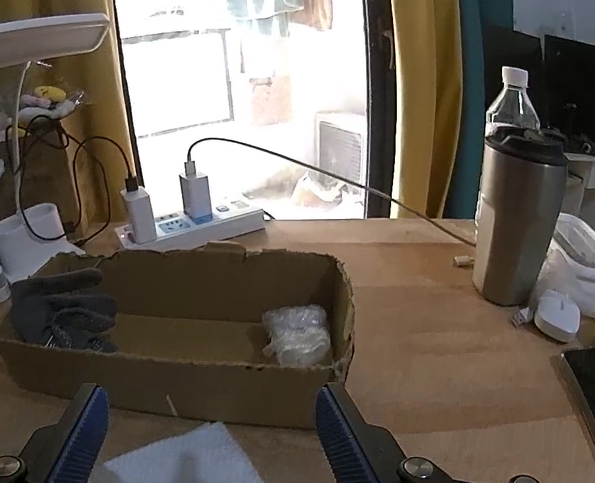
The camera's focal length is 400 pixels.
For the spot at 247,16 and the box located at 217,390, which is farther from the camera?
The spot at 247,16 is the farther one.
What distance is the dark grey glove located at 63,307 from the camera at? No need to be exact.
278 mm, roughly.
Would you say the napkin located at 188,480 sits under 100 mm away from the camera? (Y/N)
N
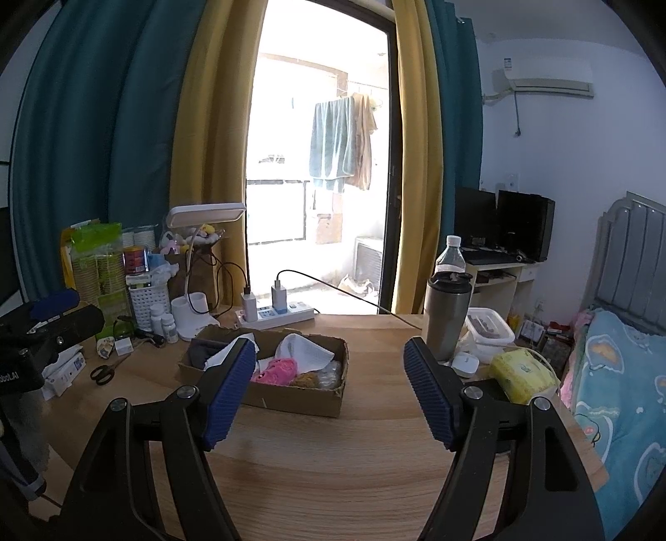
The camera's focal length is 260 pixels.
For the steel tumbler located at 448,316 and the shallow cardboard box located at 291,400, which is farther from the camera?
The steel tumbler is the farther one.
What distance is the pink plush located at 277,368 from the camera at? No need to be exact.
348 mm, roughly.
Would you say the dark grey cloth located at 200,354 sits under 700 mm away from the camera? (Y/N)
Y
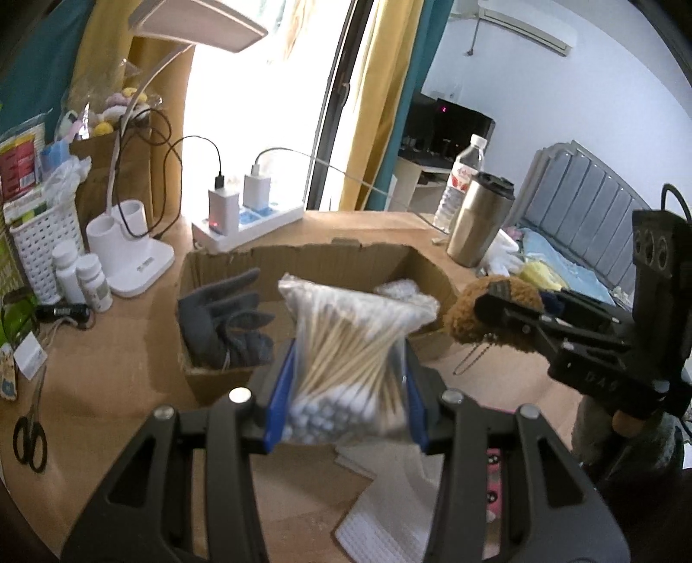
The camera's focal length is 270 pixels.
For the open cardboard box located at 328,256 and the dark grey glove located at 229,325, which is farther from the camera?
The open cardboard box is the farther one.
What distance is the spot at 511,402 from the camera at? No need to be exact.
238 mm, roughly.
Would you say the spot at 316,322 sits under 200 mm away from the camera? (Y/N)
Y
